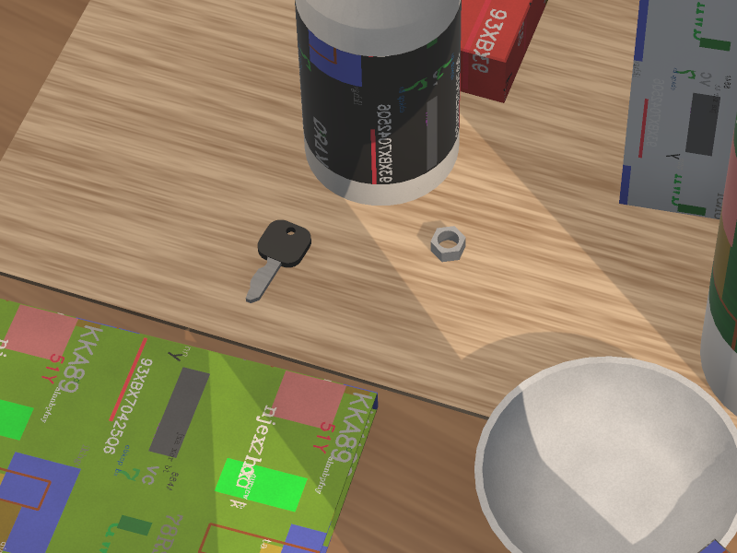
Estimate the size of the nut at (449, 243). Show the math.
True size ~ 1.4 cm
Opposite edges: (430, 243), (465, 243)
Size in the image = 465 - 430 = 35 px
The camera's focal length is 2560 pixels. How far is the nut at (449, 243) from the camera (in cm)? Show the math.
Distance = focal length * true size / size in the image = 2560 * 1.4 / 35 = 102.4 cm
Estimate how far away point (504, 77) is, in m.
1.09
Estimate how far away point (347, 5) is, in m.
0.98
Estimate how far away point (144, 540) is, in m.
0.98
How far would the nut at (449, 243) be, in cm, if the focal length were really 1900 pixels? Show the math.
Distance = focal length * true size / size in the image = 1900 * 1.4 / 35 = 76.0 cm
